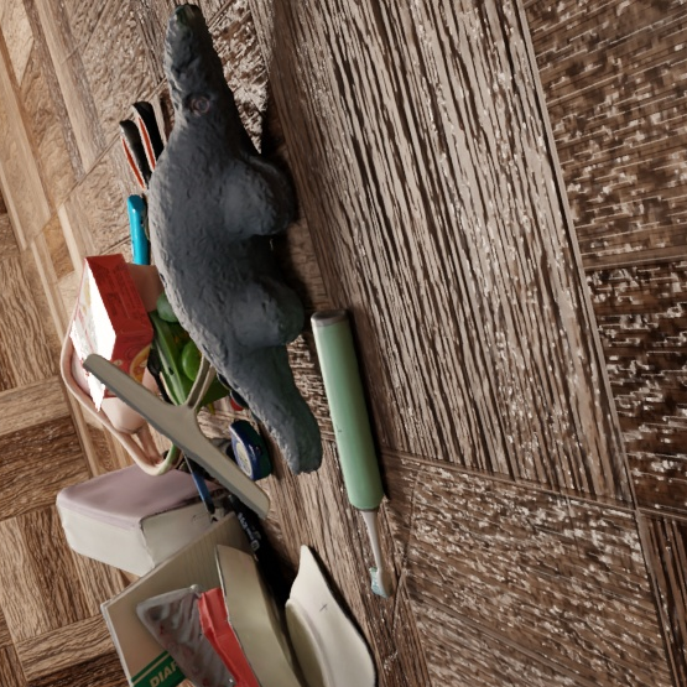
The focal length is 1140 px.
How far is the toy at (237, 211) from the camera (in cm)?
86.2
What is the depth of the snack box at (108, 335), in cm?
119.8
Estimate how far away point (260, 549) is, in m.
1.233
